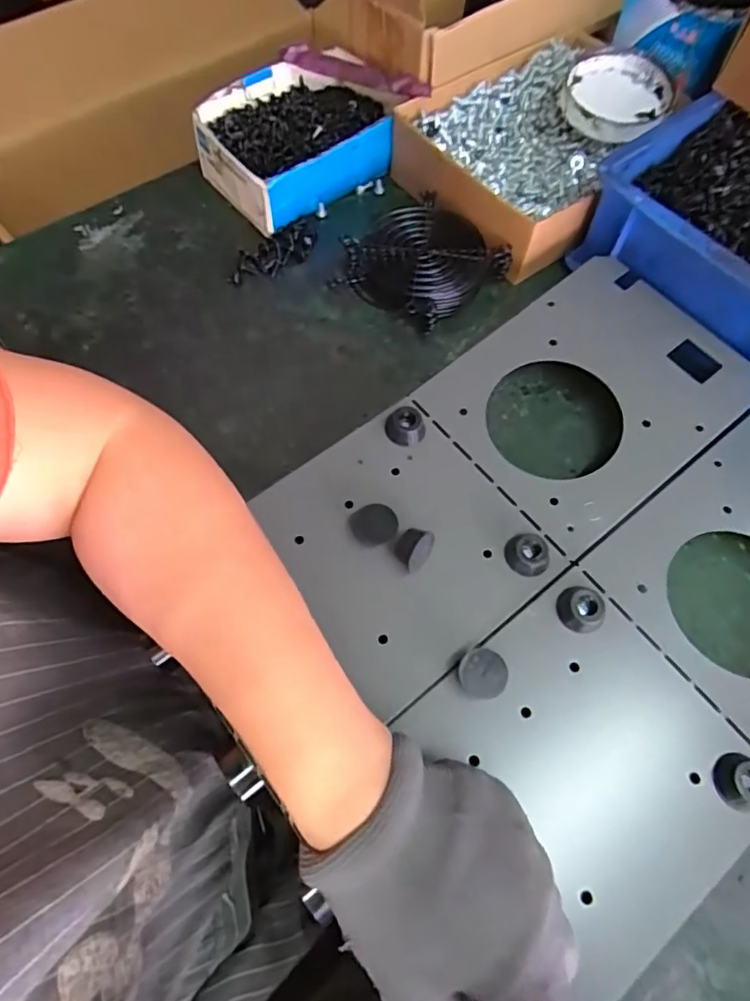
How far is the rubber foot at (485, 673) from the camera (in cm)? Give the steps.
Edges: (482, 646), (482, 700)
Physical size ≈ 2.8 cm
Size in the image = 700 − 646 = 54 px
Focal length ≈ 560 px
Depth = focal length × physical size / size in the image = 560 × 2.8 / 54 = 29.0 cm
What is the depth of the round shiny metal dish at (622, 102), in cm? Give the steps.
Edges: (557, 98), (673, 98)
Physical size ≈ 9.4 cm
Size in the image = 673 − 557 = 116 px
Depth = focal length × physical size / size in the image = 560 × 9.4 / 116 = 45.4 cm
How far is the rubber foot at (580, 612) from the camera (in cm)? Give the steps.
Edges: (555, 609), (605, 609)
Physical size ≈ 2.7 cm
Size in the image = 605 − 555 = 50 px
Depth = focal length × physical size / size in the image = 560 × 2.7 / 50 = 30.2 cm
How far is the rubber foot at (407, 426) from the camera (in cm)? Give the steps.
Edges: (405, 405), (405, 447)
Physical size ≈ 2.6 cm
Size in the image = 447 − 405 = 42 px
Depth = focal length × physical size / size in the image = 560 × 2.6 / 42 = 34.7 cm
